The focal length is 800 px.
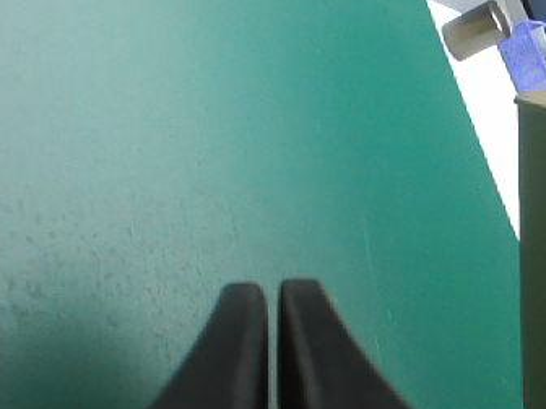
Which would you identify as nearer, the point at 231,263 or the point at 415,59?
the point at 231,263

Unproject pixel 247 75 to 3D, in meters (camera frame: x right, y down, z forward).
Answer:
(-0.020, -0.104, 0.638)

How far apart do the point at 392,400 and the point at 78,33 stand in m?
0.464

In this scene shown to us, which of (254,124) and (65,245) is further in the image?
(254,124)

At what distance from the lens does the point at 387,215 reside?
28.85 inches

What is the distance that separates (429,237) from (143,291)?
0.378 m

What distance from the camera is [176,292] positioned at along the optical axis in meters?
0.496

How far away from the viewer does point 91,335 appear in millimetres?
437

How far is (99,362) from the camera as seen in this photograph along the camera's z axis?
436 mm

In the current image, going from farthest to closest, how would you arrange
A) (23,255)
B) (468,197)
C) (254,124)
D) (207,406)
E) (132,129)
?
(468,197) → (254,124) → (132,129) → (23,255) → (207,406)

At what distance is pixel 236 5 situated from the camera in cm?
66.3

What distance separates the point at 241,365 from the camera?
93mm

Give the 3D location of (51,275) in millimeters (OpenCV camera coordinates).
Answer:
(-117, 37, 430)

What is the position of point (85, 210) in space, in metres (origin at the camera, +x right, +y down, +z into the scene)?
(-0.108, 0.003, 0.463)

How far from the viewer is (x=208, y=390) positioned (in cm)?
8.9

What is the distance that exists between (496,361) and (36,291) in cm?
51.3

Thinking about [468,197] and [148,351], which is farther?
[468,197]

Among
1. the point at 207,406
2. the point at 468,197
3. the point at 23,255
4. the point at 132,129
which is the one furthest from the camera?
the point at 468,197

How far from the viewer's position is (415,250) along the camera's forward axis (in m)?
0.749

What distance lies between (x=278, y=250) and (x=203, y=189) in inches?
3.08

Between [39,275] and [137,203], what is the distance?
8.9 cm

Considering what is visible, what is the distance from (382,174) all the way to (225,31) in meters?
0.214

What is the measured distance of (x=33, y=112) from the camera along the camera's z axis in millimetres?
457
